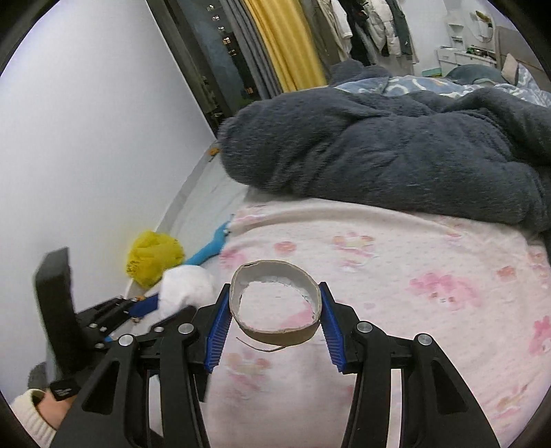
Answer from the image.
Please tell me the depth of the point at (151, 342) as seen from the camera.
About 0.069m.
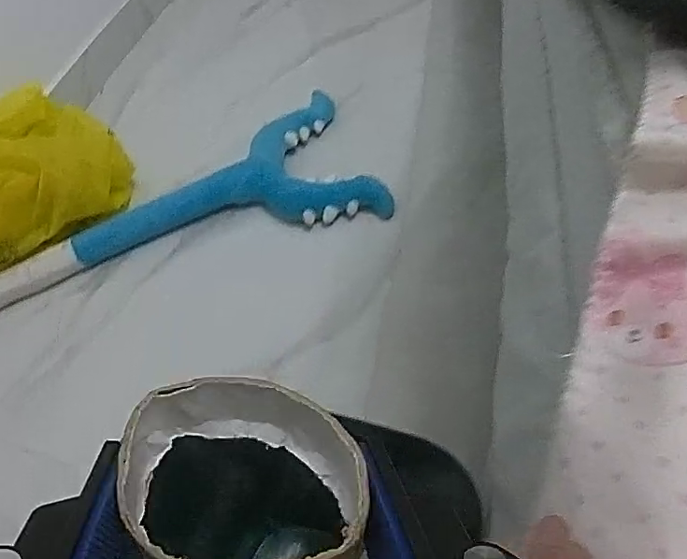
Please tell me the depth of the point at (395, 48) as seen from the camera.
About 1.030m.
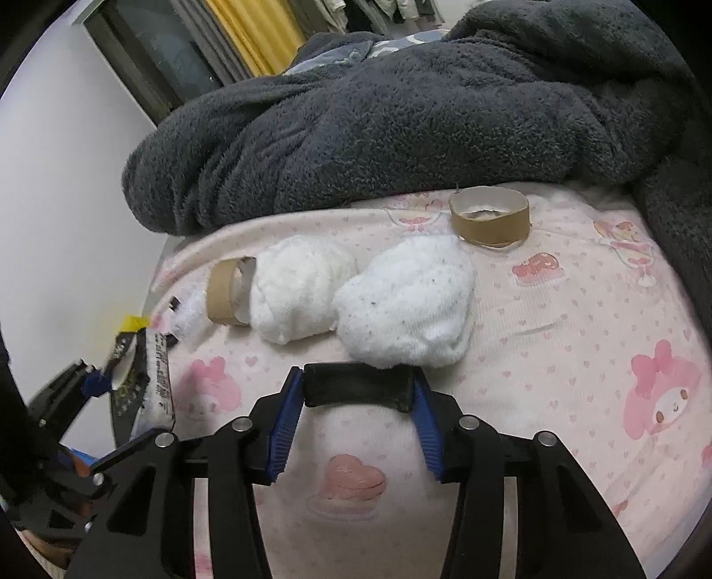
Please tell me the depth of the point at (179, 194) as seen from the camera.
About 0.229m.
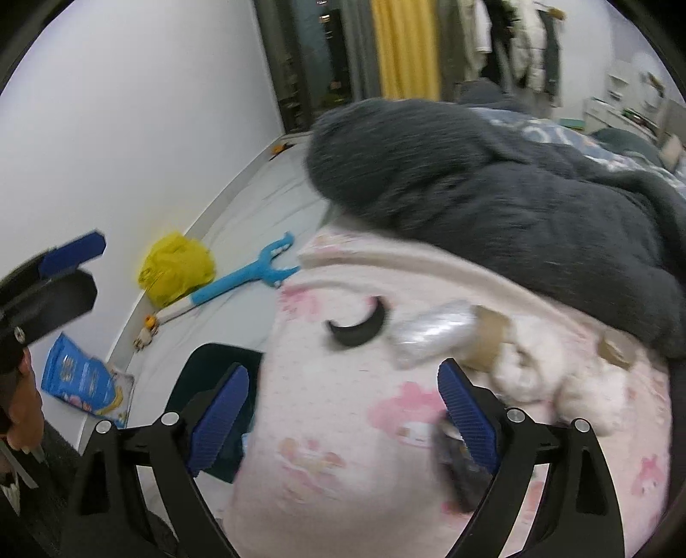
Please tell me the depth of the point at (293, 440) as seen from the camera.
About 0.166m.
